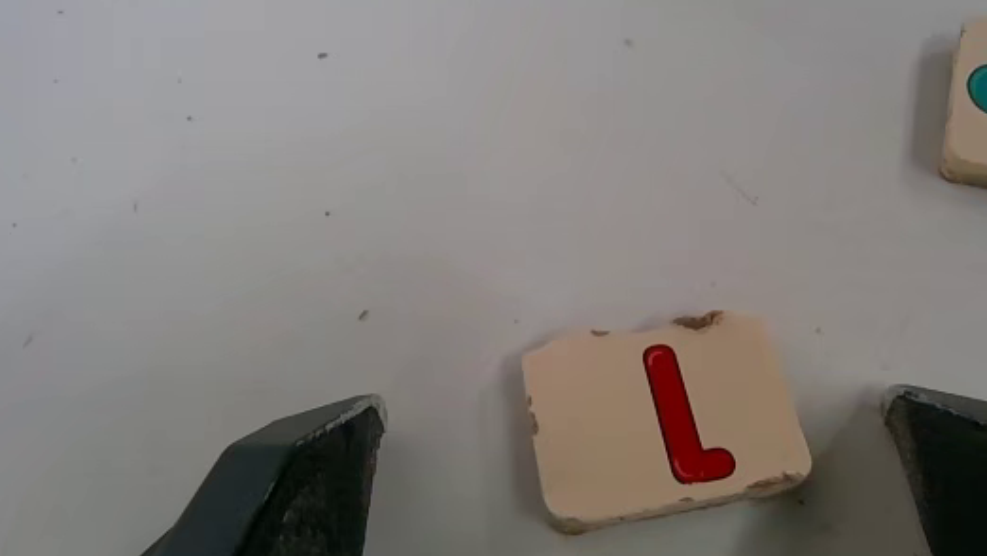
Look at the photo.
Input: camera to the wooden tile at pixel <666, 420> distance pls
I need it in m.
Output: The wooden tile at pixel <666, 420> sits about 0.100 m away.
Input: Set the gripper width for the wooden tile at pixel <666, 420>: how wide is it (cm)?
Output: Best guess: 3.5 cm.
